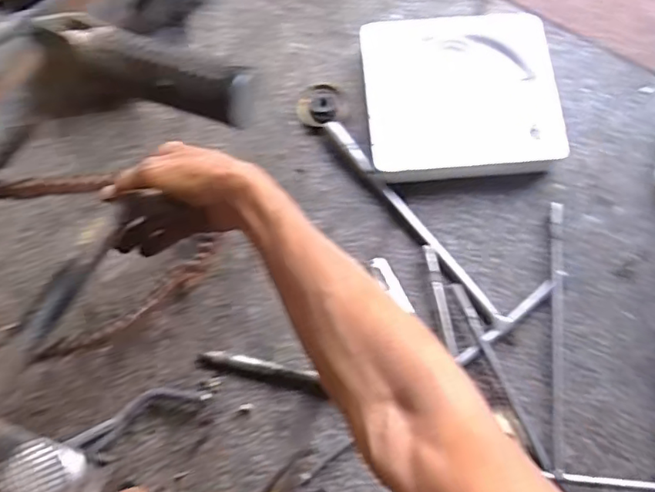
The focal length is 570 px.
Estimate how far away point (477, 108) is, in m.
0.696
